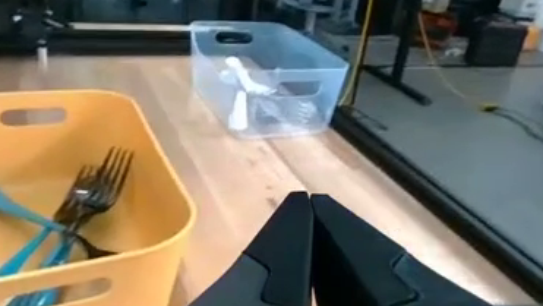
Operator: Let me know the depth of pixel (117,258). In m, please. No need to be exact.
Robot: 0.2
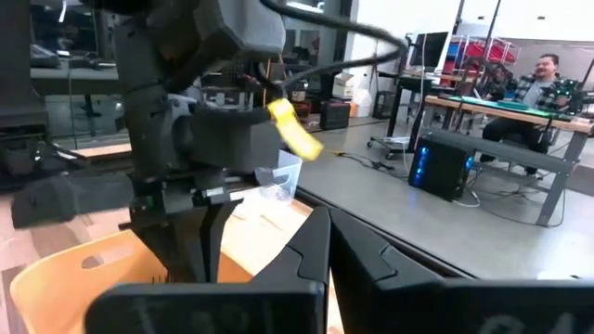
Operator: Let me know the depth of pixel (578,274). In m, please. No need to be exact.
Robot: 1.9
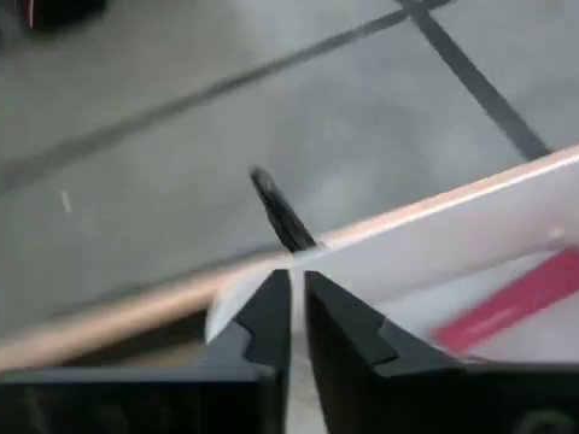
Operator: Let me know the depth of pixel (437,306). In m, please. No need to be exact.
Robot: 0.2
